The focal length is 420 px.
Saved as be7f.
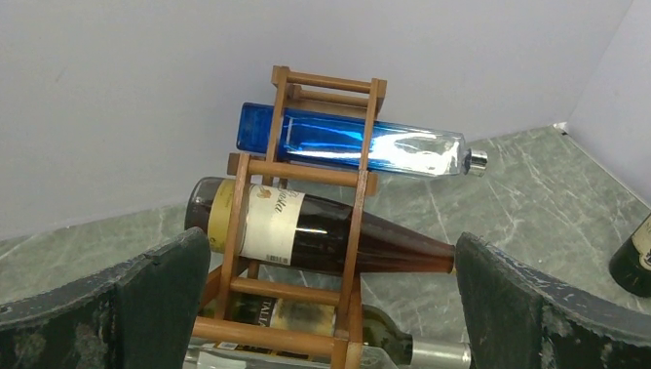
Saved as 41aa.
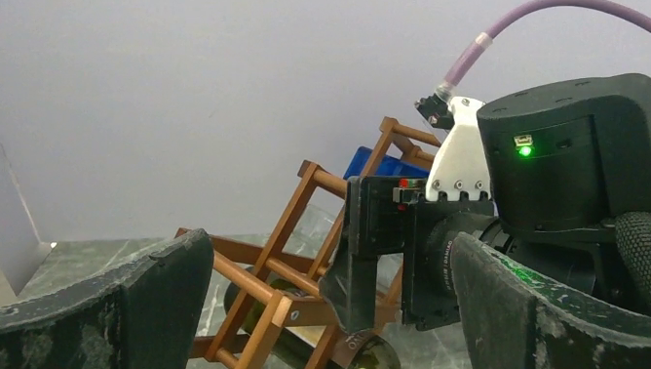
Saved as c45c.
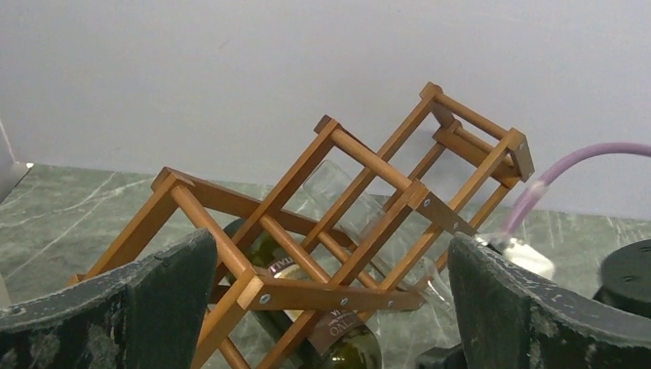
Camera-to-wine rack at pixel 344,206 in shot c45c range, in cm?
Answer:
About 48.0 cm
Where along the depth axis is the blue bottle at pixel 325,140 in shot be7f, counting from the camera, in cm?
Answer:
About 51.6 cm
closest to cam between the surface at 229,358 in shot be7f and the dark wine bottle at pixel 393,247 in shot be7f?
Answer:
The surface at 229,358 in shot be7f
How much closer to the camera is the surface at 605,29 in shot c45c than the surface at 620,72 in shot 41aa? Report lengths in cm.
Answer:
9.2 cm
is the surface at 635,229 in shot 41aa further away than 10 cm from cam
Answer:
Yes
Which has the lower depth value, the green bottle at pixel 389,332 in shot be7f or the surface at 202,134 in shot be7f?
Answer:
The green bottle at pixel 389,332 in shot be7f
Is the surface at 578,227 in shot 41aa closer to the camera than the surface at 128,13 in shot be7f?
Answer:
Yes
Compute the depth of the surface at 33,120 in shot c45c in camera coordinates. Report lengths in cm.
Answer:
About 61.8 cm
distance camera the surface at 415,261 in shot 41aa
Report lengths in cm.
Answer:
About 25.4 cm
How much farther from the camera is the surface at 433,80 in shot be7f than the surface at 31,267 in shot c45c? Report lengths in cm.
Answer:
16.2 cm
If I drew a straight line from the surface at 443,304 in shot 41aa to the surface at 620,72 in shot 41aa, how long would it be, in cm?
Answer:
About 57.3 cm
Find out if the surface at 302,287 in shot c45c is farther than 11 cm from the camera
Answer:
Yes
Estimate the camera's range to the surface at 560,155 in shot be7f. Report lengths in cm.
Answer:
About 77.7 cm
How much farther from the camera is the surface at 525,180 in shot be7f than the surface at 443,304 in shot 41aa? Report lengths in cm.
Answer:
45.4 cm
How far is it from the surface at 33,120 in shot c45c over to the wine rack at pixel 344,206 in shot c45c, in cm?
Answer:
About 47.3 cm
